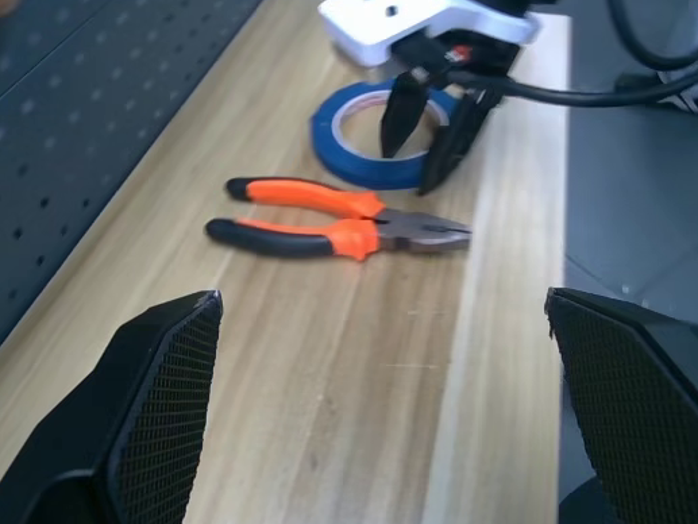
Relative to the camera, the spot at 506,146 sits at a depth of 375 mm.
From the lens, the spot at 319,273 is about 312 mm away.
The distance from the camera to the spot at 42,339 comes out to 291 mm.
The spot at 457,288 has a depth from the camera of 304 mm.
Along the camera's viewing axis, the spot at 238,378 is 274 mm out.
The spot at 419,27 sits 249 mm from the camera.
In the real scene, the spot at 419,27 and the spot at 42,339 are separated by 258 mm, point to point.
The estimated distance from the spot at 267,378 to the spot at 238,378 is 15 mm.
